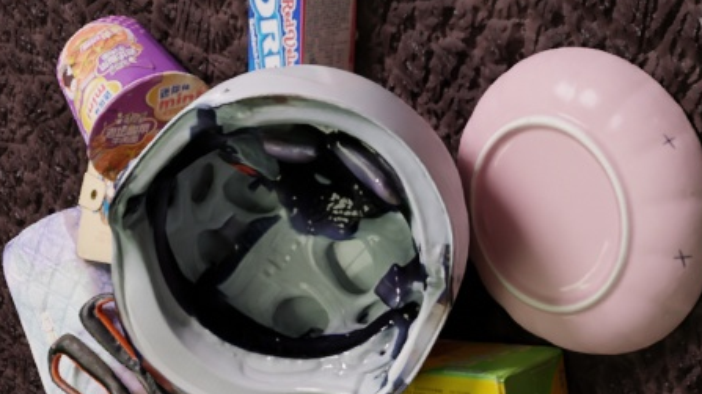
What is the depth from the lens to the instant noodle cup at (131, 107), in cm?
115.4
